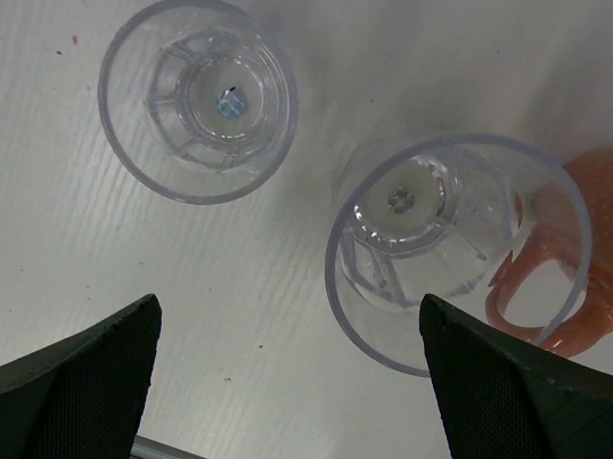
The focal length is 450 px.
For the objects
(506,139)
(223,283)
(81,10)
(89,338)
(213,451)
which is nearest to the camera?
(89,338)

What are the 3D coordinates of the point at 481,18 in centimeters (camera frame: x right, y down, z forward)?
(7.7, -9.3, 19.9)

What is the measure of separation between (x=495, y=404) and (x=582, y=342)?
0.282 feet

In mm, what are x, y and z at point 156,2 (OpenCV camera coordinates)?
(-65, -99, 194)

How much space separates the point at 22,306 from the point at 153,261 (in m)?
0.08

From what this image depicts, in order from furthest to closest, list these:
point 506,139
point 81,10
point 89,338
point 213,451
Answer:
point 213,451 → point 506,139 → point 81,10 → point 89,338

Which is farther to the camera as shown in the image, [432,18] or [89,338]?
[432,18]

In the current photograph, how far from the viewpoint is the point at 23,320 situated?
0.24 metres

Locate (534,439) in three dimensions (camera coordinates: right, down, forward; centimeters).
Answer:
(4.1, 3.7, 7.8)

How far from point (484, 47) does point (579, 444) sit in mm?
182

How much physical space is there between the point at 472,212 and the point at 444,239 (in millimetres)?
19

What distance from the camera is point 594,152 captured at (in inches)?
8.39

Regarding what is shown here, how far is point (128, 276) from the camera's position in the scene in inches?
9.23

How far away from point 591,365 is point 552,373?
0.22 m

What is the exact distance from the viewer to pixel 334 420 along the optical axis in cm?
26.8

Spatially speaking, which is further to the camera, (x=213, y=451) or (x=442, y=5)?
(x=213, y=451)

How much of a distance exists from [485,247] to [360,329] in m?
0.08

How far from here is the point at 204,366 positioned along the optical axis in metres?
0.25

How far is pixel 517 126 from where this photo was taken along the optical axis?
0.21 meters

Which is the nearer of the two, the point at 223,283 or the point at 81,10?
the point at 81,10

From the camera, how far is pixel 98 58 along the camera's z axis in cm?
20.0

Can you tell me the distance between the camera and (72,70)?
20.2cm

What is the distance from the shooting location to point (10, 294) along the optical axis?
23.7cm
